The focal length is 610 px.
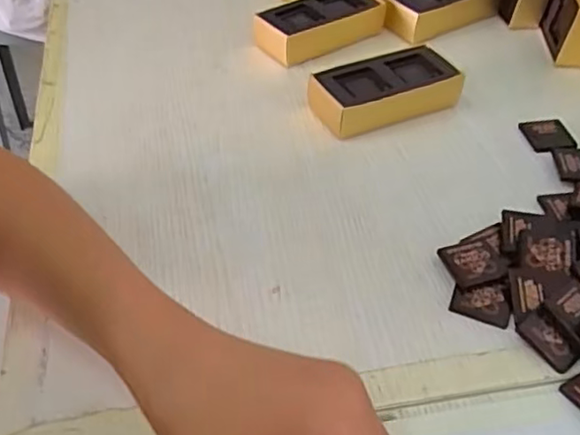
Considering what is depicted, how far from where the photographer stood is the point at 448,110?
20.14 inches

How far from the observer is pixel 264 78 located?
0.554 meters

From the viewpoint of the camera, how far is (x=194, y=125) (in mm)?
512

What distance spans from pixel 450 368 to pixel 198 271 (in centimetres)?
16.3

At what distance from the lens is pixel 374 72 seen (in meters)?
0.513

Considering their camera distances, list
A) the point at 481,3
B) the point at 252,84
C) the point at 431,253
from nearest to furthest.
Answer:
1. the point at 431,253
2. the point at 252,84
3. the point at 481,3

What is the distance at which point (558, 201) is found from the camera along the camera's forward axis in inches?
17.20

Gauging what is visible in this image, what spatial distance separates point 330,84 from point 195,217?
0.161 meters

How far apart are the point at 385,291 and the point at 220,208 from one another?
12.7 centimetres

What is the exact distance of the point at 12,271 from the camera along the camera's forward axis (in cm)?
30.3

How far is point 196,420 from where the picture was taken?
0.222 m

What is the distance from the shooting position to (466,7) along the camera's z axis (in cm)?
60.7

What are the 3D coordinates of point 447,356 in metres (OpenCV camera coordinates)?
(0.089, 0.079, 0.348)

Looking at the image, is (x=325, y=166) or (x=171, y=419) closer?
(x=171, y=419)

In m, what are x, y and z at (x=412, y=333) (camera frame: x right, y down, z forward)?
(0.071, 0.068, 0.360)

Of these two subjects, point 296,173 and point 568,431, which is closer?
point 568,431

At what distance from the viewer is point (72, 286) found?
0.275 metres

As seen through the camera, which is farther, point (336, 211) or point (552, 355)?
point (336, 211)

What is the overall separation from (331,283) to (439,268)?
0.228 ft

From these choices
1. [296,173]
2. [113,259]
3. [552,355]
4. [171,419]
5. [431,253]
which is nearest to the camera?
[171,419]

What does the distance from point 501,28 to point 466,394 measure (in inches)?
16.48

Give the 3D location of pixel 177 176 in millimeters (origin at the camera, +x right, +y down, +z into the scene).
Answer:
(-86, -31, 460)

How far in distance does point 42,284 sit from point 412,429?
0.658 feet
